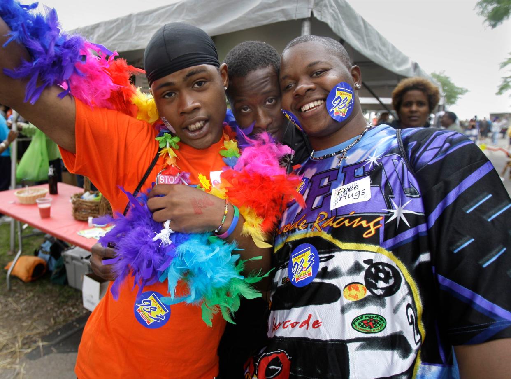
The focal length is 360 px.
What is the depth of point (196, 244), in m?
0.882
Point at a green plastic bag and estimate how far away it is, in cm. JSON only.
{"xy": [34, 160], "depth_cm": 242.7}
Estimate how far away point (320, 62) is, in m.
0.950
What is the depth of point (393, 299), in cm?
78.9
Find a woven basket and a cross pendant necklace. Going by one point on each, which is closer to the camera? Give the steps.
Woven basket: at (89, 205), depth ≈ 188.3 cm
Cross pendant necklace: at (341, 151), depth ≈ 93.4 cm
Comparison: 93.4 < 188.3
Answer: cross pendant necklace
